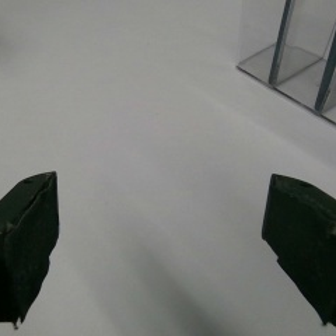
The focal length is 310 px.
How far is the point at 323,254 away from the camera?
7.7cm

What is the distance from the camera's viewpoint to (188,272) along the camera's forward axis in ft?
0.528

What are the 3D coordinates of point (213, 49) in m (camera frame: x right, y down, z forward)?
(0.041, -0.109, 0.286)

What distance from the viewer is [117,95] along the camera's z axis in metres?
0.257

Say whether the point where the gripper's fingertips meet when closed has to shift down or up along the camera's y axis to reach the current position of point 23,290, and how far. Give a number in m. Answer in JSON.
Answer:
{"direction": "down", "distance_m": 0.022}

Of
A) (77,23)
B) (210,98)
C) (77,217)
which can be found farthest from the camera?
(77,23)

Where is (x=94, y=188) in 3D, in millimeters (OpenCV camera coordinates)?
(-49, 14, 199)

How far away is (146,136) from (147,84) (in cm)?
6.2

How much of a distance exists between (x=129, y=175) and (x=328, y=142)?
0.131 metres

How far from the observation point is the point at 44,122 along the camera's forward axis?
0.245m

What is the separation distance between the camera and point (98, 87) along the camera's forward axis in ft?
0.876

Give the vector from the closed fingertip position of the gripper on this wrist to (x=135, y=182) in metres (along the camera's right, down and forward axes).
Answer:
(-0.017, 0.003, 0.087)

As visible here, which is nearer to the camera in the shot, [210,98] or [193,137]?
[193,137]

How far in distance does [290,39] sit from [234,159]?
8.8 cm

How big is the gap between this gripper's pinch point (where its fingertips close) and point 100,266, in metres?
0.079

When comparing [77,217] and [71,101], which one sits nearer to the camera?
[77,217]

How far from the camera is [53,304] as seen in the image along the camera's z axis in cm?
15.4

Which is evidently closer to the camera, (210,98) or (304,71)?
(304,71)

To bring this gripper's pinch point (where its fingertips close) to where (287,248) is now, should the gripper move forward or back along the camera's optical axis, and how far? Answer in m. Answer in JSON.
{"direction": "back", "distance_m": 0.022}

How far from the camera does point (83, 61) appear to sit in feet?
0.974

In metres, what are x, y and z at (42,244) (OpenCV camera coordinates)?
(-0.034, 0.021, 0.079)

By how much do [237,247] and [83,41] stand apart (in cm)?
27.0

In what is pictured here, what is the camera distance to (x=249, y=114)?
231mm

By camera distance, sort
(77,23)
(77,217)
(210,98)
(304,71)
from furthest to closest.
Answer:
(77,23), (210,98), (304,71), (77,217)

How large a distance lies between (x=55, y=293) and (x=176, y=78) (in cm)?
19.1

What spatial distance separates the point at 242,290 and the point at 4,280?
0.398 ft

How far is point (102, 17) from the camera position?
13.80 inches
